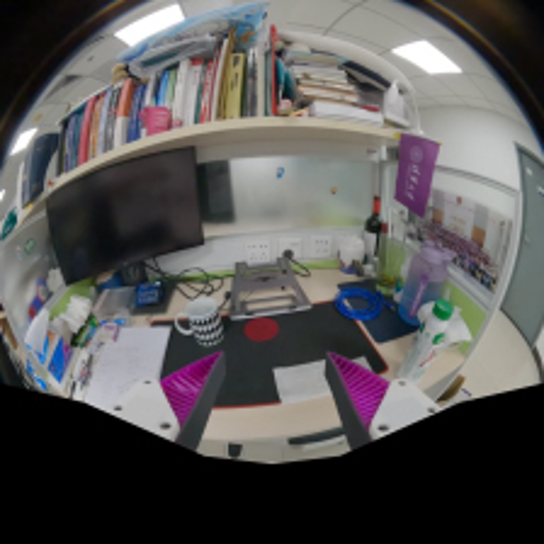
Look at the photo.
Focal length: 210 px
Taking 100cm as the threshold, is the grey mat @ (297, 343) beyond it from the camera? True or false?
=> False.
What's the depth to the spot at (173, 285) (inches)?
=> Roughly 28.1in.
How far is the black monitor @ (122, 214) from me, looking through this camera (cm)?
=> Roughly 49.6cm.
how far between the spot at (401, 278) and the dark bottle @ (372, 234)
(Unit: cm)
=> Roughly 21.3cm.
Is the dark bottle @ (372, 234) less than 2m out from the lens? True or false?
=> True.
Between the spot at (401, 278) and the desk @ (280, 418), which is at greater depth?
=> The spot at (401, 278).
